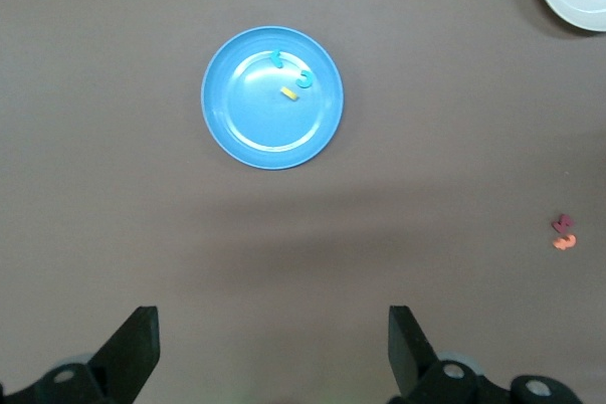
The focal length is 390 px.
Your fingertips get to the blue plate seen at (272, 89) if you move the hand 3 centimetres left, 14 centimetres up and 41 centimetres forward.
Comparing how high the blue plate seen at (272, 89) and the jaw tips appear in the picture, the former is higher.
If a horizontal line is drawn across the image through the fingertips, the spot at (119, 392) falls below it.
